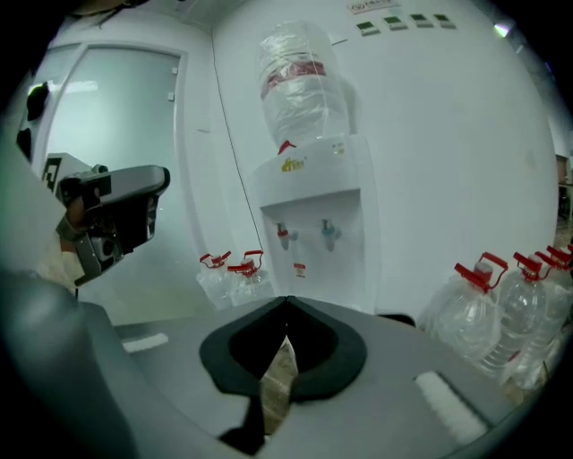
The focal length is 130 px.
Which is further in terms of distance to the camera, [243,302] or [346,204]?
[243,302]

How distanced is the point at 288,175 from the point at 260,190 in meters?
0.096

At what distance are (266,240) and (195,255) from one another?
0.699 metres

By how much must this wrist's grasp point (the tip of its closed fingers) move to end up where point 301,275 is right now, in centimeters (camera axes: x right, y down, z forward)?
(4.8, 8.6, 27.3)

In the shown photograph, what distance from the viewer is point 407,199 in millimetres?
365

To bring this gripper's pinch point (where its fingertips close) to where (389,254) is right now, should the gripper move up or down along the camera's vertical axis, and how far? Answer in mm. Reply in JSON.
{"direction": "down", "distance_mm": 44}

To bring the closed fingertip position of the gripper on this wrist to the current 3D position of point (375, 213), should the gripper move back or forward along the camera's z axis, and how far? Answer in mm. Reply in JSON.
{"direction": "forward", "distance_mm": 112}

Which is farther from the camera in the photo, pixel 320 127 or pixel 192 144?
pixel 192 144

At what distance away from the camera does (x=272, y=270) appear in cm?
39.2

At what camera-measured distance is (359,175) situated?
0.214m

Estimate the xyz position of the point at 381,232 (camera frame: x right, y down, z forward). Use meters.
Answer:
(0.345, 0.017, 0.434)

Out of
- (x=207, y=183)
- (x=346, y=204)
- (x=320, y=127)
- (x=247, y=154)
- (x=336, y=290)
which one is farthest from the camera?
(x=207, y=183)

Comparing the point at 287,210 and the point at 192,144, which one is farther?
the point at 192,144

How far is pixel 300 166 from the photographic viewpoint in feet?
0.874

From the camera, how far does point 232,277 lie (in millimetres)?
608

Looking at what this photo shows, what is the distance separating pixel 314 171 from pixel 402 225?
1.265 feet

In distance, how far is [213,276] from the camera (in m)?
0.694

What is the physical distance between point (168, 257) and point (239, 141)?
82.9 centimetres

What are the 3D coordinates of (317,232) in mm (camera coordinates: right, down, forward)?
(72, 11, 317)

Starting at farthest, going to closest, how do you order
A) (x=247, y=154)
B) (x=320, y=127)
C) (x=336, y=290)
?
(x=247, y=154) > (x=336, y=290) > (x=320, y=127)

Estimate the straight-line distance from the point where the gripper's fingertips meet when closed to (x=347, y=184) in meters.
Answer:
0.216

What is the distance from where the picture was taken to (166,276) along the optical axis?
0.649m

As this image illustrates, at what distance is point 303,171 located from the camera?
267 mm

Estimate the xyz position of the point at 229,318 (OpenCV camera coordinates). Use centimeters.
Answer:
(-3.4, 5.4, 6.8)

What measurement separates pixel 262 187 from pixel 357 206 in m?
0.229

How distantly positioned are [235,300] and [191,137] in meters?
1.076

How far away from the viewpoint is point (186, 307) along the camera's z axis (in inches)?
27.90
